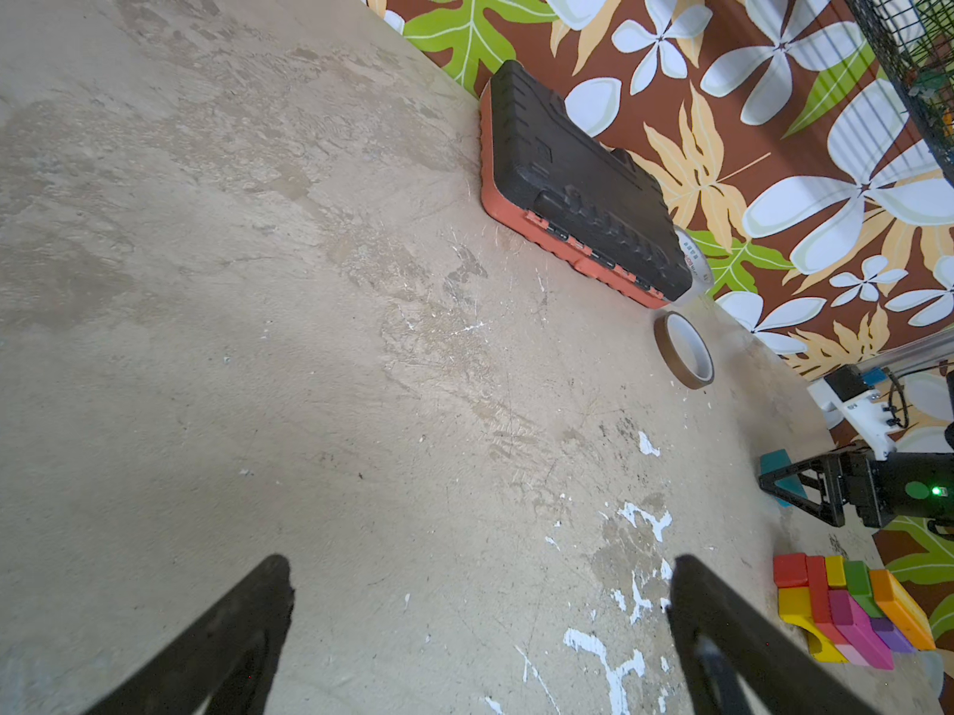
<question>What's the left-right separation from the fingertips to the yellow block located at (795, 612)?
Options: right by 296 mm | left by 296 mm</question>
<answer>right by 296 mm</answer>
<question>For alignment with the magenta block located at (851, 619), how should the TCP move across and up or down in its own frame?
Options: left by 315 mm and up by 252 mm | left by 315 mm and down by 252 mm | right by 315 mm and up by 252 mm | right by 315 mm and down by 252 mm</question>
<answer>right by 315 mm and down by 252 mm</answer>
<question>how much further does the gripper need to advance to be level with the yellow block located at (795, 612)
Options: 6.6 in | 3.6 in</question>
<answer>6.6 in</answer>
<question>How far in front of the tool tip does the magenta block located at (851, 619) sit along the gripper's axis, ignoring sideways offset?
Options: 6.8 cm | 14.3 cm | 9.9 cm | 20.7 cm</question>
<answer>14.3 cm</answer>
